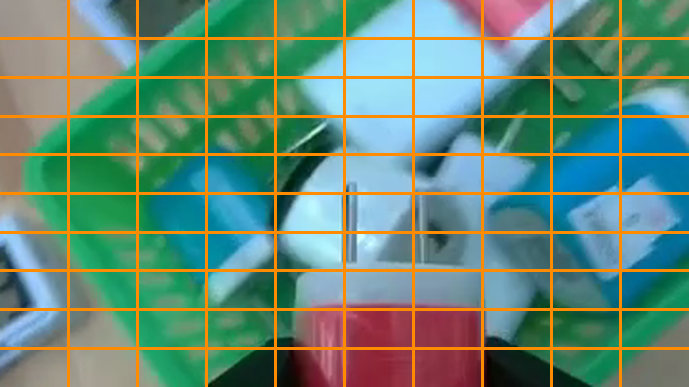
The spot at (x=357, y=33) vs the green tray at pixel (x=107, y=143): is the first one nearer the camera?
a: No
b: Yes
a
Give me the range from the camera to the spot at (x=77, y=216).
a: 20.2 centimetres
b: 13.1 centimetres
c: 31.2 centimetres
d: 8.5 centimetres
b
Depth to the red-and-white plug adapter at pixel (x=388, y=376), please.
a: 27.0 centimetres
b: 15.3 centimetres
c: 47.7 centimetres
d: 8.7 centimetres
d
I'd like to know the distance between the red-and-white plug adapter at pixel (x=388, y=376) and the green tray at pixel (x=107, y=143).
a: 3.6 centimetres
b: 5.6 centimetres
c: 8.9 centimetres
c
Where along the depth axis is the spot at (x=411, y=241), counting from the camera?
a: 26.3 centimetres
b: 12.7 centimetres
b
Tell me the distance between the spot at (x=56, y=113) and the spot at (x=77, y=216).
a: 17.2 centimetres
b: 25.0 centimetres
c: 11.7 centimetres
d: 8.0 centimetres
d
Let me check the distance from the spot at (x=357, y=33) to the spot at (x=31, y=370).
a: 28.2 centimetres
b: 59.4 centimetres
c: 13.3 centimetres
c
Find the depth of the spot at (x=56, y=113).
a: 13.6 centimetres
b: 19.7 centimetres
b
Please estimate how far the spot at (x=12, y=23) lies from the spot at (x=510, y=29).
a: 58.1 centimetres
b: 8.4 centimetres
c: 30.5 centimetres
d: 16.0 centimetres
d
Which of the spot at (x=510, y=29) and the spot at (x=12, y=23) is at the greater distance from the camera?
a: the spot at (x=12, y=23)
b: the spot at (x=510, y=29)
a
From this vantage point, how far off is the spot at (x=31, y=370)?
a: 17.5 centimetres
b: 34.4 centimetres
a
